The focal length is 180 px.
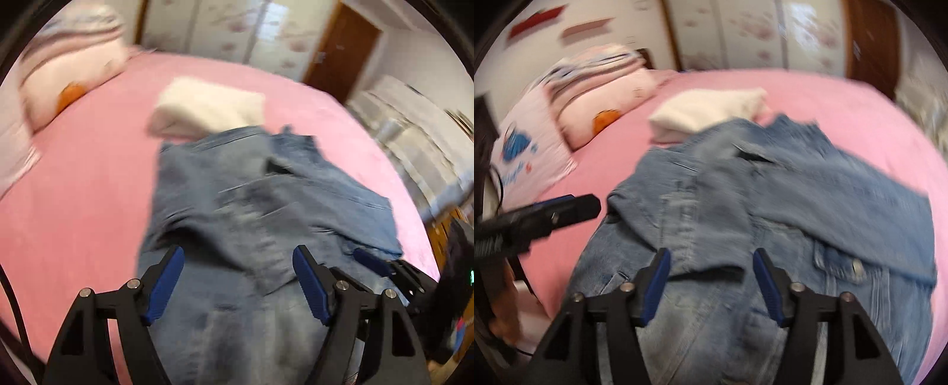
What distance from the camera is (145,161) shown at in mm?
302

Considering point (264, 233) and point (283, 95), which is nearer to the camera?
point (264, 233)

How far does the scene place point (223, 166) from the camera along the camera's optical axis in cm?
32.9

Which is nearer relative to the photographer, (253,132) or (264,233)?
(264,233)

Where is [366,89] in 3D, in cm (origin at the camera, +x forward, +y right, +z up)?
(195.4, 206.8, 178.7)

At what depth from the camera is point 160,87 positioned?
1.811 feet

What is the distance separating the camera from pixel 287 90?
940 millimetres

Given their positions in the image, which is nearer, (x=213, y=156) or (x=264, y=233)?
(x=264, y=233)

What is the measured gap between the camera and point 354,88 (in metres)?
2.22

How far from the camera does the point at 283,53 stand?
5.013 feet

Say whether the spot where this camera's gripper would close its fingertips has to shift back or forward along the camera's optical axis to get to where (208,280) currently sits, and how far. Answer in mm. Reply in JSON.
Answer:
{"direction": "forward", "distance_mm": 73}

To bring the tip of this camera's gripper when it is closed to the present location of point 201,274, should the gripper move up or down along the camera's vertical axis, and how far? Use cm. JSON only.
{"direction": "down", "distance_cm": 5.4}

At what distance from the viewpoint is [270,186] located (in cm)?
32.8

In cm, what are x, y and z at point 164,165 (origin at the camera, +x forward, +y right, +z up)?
(30.1, -12.7, 6.3)

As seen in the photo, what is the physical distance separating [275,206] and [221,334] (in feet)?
0.70

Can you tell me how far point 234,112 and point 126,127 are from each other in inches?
10.30

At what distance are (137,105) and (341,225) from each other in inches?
23.88

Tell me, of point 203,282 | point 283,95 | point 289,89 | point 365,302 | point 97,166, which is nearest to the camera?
point 365,302

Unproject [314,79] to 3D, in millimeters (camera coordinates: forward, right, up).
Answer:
(2247, 1236, 1928)

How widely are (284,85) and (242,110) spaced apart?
0.86 metres

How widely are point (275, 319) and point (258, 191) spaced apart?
20.7 cm

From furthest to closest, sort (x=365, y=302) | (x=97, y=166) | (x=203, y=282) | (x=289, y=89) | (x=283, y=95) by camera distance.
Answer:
(x=289, y=89)
(x=283, y=95)
(x=97, y=166)
(x=203, y=282)
(x=365, y=302)

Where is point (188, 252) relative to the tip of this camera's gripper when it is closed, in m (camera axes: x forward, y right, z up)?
(0.090, -0.059, -0.030)

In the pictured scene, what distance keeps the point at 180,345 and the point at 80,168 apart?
33.7 centimetres

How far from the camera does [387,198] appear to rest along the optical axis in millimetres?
436

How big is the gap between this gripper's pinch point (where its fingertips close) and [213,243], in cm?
11.1

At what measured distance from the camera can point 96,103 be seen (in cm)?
40.5
